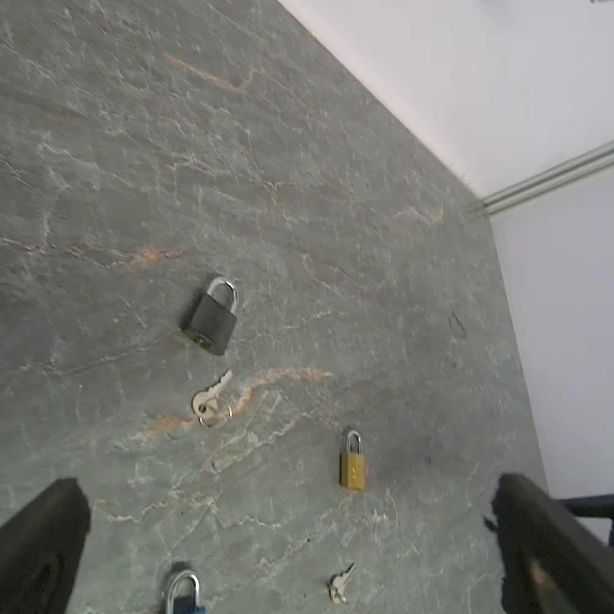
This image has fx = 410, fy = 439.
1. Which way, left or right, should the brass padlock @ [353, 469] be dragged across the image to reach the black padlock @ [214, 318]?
left
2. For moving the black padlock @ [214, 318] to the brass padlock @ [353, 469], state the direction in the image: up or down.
down
